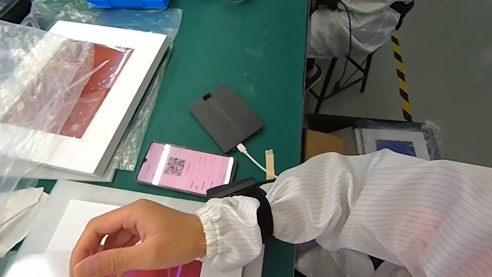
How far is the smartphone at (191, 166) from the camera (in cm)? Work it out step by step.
Edges: (142, 161), (232, 179)
True size across the line of sight ≈ 14.5 cm
Size in the image = √((232 - 142)² + (179 - 161)²) = 92 px
Focal length ≈ 230 px
Depth = focal length × true size / size in the image = 230 × 14.5 / 92 = 36.2 cm
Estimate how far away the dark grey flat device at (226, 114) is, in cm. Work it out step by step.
Edges: (207, 93), (245, 139)
True size across the line of sight ≈ 10.6 cm
Size in the image = √((245 - 207)² + (139 - 93)²) = 60 px
Depth = focal length × true size / size in the image = 230 × 10.6 / 60 = 40.6 cm
